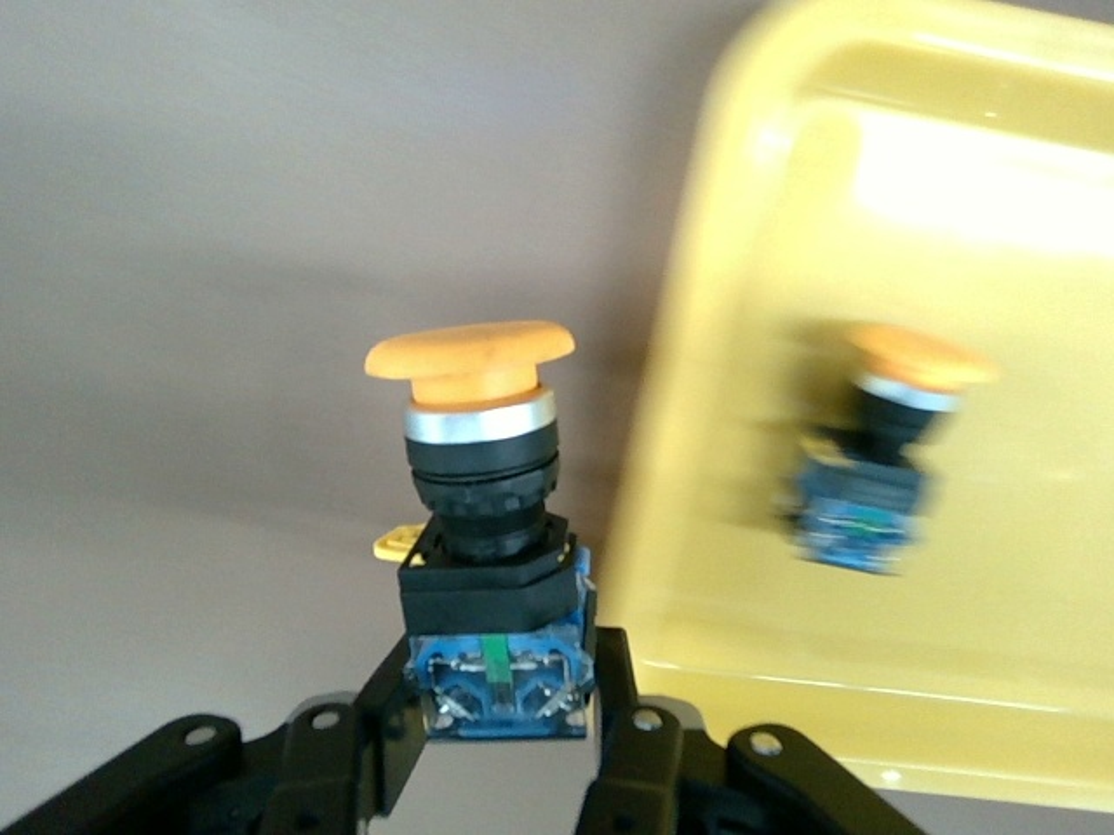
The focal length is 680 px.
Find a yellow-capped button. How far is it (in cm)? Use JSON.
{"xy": [462, 366], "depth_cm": 11.7}
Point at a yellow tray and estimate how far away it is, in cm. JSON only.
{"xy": [902, 166], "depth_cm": 20.8}
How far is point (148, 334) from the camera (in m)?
0.220
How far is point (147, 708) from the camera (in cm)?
27.2
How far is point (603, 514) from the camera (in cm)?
24.6
